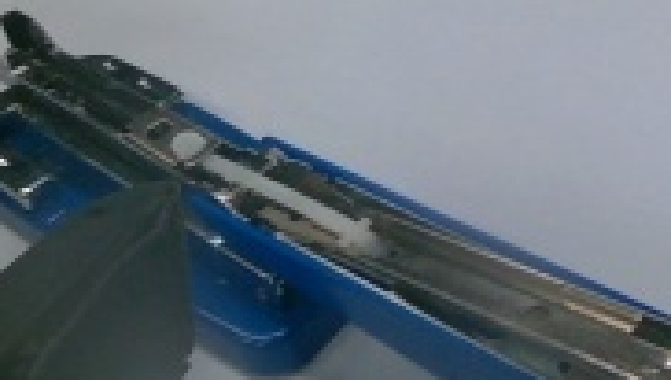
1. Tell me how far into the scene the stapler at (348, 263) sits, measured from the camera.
15.6 centimeters.
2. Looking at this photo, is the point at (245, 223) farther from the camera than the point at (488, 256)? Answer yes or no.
Yes.
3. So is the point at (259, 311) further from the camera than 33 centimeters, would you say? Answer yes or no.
No.
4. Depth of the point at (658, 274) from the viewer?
17.8 centimeters.
